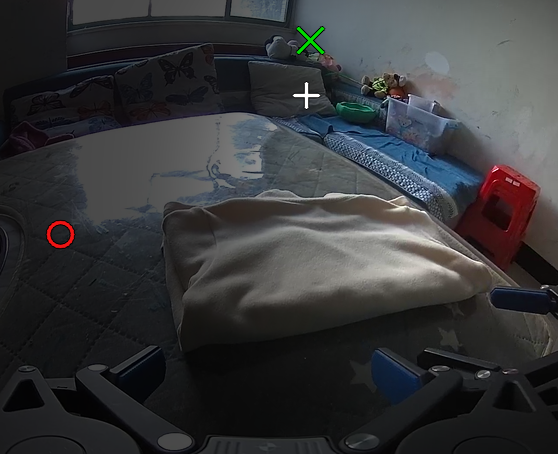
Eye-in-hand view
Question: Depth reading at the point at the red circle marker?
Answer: approx. 27.1 cm

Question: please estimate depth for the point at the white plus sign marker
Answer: approx. 218.9 cm

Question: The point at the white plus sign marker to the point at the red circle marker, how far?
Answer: approx. 218.3 cm

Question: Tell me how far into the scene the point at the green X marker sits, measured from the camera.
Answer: approx. 273.9 cm

